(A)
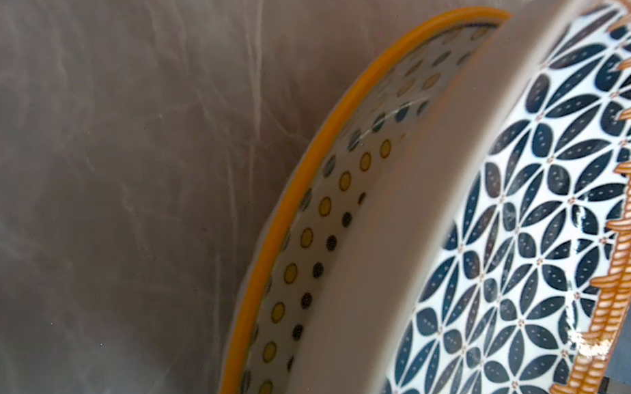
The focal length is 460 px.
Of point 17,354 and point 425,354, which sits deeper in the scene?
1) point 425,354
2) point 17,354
1) point 425,354
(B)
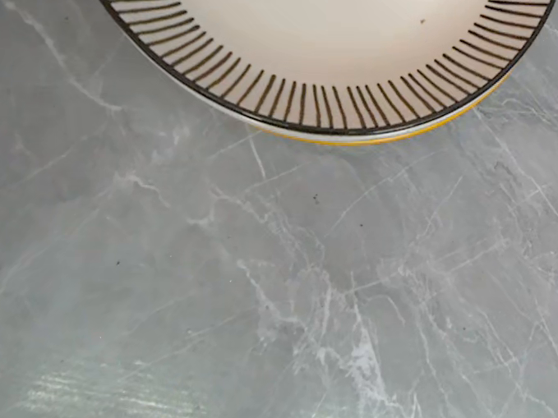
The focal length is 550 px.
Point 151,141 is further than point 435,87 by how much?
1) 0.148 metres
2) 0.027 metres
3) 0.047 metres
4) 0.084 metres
3) 0.047 metres
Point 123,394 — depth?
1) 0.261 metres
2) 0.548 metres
1) 0.261 metres
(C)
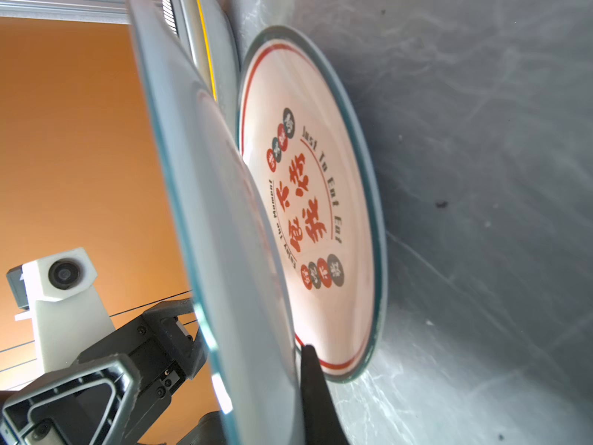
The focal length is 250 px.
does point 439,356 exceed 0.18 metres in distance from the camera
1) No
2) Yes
1) No
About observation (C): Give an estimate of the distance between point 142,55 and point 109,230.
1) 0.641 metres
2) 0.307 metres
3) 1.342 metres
1) 0.641 metres
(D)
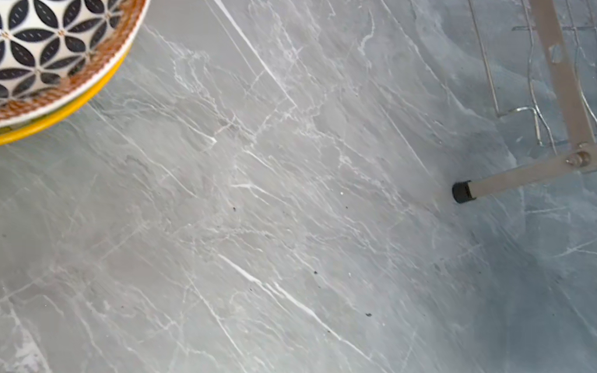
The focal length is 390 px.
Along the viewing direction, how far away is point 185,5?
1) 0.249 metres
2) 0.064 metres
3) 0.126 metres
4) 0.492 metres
1) 0.249 metres
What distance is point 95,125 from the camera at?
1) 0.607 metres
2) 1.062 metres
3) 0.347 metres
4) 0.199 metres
4) 0.199 metres
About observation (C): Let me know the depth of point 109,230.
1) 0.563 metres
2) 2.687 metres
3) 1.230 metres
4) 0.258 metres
1) 0.563 metres
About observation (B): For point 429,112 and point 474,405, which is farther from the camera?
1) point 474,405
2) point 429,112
1) point 474,405
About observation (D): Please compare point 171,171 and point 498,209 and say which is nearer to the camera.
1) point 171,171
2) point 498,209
1) point 171,171
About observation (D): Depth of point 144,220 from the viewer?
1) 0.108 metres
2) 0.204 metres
2) 0.204 metres
